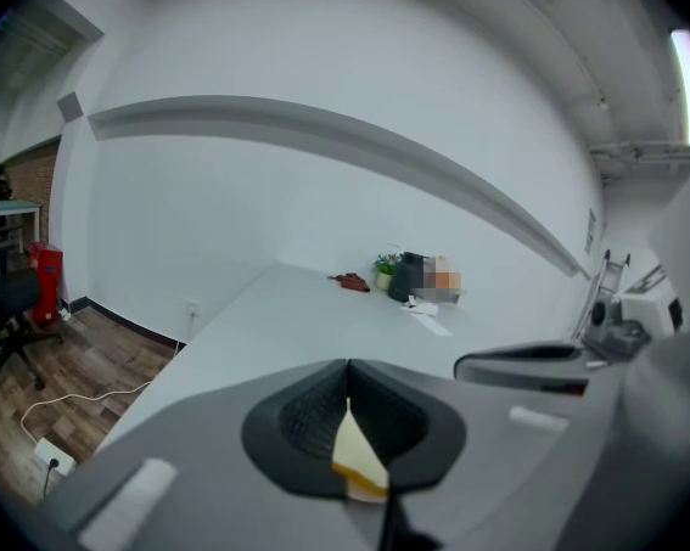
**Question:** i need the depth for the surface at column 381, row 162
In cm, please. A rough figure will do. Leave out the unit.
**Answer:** 82

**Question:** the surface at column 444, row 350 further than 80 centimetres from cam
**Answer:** No.

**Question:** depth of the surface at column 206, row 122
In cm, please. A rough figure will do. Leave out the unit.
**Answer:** 61

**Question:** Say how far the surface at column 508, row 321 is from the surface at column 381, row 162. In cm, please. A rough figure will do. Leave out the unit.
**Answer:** 167

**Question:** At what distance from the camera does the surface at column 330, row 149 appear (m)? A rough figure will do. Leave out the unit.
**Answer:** 0.77

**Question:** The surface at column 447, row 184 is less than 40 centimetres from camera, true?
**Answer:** No.

